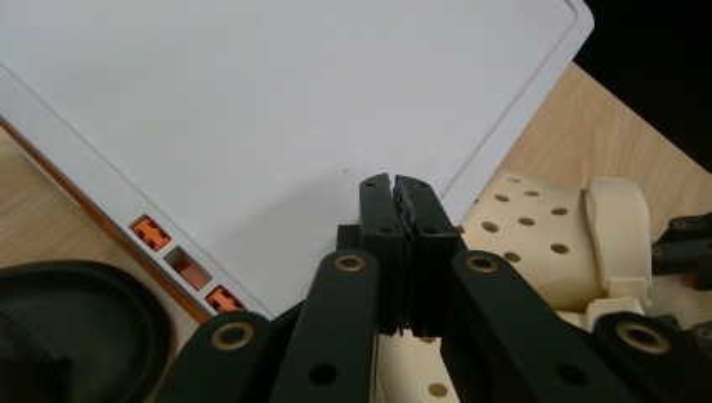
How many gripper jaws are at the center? Two jaws.
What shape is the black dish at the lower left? The black dish is round with a raised rim.
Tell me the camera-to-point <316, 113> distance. Around 4.9 inches.
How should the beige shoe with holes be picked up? Grip it gently by its strap or edge and lift it clear of the white panel beside it.
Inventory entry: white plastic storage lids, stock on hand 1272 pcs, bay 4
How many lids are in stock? 1272 pcs
